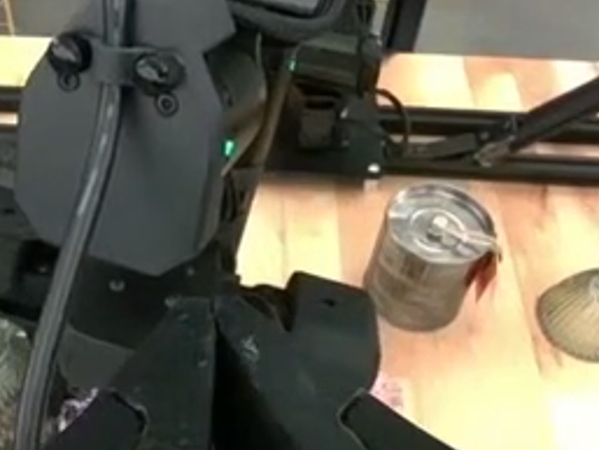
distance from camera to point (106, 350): 0.241 m
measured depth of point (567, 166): 0.733 m
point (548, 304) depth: 0.637 m
